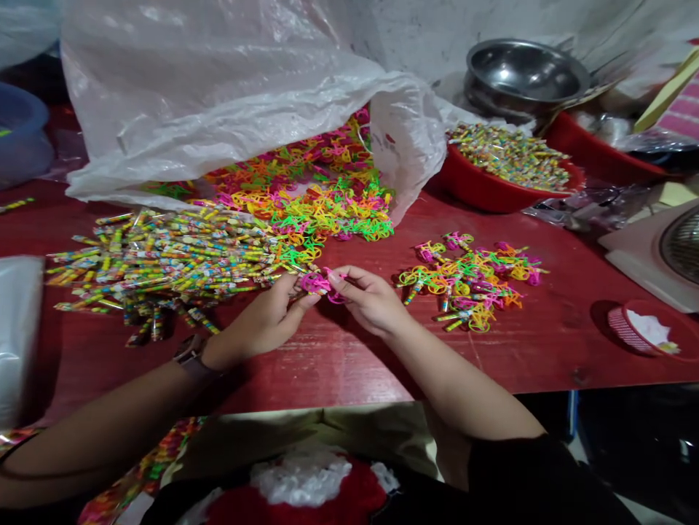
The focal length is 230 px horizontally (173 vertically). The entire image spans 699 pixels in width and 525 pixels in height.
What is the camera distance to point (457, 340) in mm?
397

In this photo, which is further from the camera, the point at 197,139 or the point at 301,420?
the point at 301,420

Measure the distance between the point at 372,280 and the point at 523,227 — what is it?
22.47 inches

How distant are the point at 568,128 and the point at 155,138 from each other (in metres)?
0.998

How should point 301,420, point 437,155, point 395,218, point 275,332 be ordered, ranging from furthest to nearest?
point 395,218, point 437,155, point 301,420, point 275,332

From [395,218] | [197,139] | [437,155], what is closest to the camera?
[197,139]

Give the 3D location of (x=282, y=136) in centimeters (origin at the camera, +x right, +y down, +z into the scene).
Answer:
(-8.3, -20.7, 27.9)

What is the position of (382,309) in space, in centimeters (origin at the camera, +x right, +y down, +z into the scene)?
(3.9, 7.3, 27.1)

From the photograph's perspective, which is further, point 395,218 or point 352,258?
point 395,218

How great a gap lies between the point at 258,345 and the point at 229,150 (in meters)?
0.329

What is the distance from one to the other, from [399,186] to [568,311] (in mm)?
493

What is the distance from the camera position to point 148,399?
0.211m

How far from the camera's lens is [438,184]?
0.627m

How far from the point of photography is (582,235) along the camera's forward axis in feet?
2.122

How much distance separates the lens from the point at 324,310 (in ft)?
1.224

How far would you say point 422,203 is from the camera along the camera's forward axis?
605 millimetres

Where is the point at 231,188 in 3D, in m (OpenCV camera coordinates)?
(-0.231, -0.191, 0.434)

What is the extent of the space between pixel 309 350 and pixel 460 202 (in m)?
0.600

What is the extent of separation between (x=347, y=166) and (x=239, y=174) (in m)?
0.280

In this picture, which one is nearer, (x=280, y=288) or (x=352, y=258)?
(x=280, y=288)

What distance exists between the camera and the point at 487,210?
626 millimetres

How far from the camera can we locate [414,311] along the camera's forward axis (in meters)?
0.408

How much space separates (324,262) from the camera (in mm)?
428
